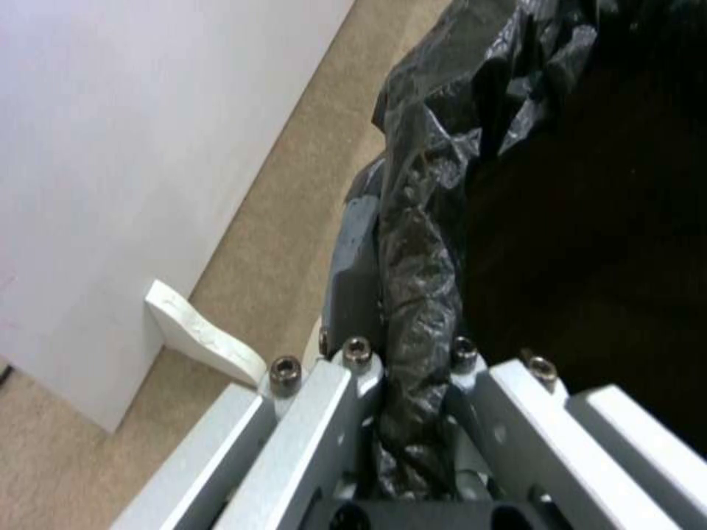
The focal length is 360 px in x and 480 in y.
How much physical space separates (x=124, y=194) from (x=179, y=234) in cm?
10.7

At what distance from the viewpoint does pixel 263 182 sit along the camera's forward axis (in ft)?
2.095

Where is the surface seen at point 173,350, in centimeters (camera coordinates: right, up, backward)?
(-24.8, -8.9, -50.0)

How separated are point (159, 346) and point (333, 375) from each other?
0.470 metres

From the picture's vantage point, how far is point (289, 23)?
23.36 inches

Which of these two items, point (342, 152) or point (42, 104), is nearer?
point (42, 104)

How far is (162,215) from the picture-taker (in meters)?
0.414

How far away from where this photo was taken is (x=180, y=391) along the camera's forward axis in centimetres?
48.0

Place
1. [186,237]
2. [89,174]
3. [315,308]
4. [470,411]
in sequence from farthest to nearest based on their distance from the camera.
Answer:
1. [315,308]
2. [186,237]
3. [89,174]
4. [470,411]

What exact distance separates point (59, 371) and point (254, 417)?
0.356 m

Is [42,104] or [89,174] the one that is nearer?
[42,104]

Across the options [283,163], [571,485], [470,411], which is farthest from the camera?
[283,163]

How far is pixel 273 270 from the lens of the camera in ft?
1.872

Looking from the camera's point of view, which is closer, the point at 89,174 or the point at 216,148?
the point at 89,174

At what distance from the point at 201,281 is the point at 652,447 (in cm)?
55.9

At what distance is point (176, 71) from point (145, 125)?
57 millimetres

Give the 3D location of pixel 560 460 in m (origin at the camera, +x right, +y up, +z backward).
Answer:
(0.036, -0.026, -0.063)

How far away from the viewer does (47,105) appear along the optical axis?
257mm

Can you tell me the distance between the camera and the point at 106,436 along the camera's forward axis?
0.450 meters

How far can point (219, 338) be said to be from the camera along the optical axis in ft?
1.521

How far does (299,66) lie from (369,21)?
29.6 centimetres

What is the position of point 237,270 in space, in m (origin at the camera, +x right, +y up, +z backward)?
(-0.179, -0.006, -0.563)

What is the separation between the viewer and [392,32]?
0.879 meters
